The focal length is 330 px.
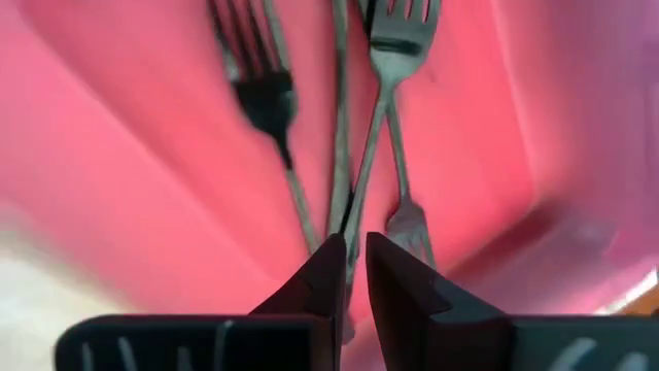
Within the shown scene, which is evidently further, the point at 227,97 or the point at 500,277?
the point at 500,277

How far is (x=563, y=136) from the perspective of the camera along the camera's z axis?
0.18 m

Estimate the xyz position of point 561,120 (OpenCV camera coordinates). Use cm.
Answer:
(12.4, -3.6, 17.4)

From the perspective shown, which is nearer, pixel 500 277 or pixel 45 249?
pixel 45 249

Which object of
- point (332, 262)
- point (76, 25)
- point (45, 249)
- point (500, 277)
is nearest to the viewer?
point (332, 262)

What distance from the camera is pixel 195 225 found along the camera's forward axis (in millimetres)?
156

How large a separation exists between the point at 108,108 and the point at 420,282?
0.432ft

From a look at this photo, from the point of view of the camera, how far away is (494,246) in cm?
21.2

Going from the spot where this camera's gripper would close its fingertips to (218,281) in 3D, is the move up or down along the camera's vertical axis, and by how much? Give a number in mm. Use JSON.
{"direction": "down", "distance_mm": 29}

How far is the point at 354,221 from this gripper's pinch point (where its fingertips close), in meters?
0.06

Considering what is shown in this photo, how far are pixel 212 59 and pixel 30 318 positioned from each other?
0.477ft

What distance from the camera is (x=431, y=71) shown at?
157 mm

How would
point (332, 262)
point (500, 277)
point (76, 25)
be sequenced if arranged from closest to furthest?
1. point (332, 262)
2. point (76, 25)
3. point (500, 277)

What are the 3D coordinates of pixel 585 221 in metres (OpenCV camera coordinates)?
(0.155, 0.019, 0.199)

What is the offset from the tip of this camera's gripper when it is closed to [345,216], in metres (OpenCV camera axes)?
(-0.001, -0.004, 0.064)

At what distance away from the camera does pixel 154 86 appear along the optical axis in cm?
13.2

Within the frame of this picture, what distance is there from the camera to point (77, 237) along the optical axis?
0.471ft

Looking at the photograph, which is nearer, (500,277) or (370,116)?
(370,116)

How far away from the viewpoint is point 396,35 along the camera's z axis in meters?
0.14

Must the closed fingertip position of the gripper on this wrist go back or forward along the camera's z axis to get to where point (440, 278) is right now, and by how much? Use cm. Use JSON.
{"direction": "back", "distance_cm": 3.5}

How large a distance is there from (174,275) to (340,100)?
116 millimetres

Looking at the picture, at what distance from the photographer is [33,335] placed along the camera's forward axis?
157mm

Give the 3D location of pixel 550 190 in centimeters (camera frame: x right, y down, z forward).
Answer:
(13.6, 0.1, 20.2)

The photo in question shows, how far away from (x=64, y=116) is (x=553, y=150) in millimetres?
236

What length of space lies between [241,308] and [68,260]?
84 millimetres

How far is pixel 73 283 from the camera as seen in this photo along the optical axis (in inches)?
5.97

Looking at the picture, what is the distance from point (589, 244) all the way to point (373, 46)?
17.4cm
